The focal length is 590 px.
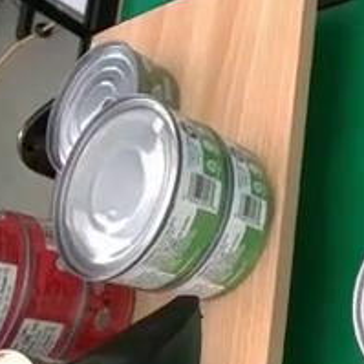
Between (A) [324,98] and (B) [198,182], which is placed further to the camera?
(A) [324,98]

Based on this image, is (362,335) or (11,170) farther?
(11,170)

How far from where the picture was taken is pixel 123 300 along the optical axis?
1.081 ft

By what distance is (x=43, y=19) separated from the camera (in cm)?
257.9

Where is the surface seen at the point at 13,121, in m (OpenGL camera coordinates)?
(-0.640, 0.230, -2.486)

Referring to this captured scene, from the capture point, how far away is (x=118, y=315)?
327mm

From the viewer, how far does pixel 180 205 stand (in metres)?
0.243

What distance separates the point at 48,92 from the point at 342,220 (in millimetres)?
2158

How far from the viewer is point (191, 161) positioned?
0.248 meters

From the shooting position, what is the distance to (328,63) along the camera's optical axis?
1.144 feet

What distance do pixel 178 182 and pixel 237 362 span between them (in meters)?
0.091

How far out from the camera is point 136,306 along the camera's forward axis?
0.333 m

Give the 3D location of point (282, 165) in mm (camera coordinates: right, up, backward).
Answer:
(50, 8, -289)

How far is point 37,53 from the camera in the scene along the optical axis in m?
2.509

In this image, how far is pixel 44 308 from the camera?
300 millimetres

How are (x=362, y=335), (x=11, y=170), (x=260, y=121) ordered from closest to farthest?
1. (x=362, y=335)
2. (x=260, y=121)
3. (x=11, y=170)

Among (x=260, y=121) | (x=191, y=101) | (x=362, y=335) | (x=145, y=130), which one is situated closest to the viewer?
(x=362, y=335)

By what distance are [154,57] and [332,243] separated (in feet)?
0.572

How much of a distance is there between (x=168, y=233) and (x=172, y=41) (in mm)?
182

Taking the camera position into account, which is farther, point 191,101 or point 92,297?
point 191,101

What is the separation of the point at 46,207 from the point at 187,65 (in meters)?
1.805

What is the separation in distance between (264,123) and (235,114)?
0.024m

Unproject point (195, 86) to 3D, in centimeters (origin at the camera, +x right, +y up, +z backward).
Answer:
(0.9, 5.5, -35.8)
